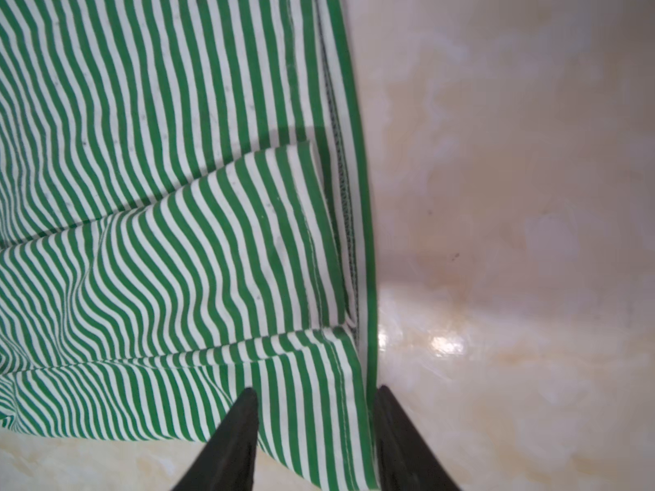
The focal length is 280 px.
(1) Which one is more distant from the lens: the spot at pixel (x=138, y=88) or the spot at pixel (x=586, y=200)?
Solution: the spot at pixel (x=138, y=88)
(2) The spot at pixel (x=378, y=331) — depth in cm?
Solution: about 13.6 centimeters
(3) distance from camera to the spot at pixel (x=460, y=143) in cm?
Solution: about 11.2 centimeters
